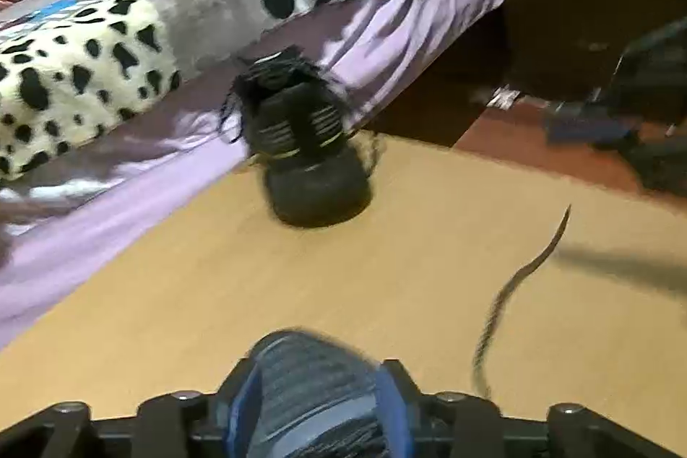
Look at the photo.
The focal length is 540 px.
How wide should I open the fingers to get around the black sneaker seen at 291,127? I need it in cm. 8.7 centimeters
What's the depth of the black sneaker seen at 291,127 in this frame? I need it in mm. 417 millimeters
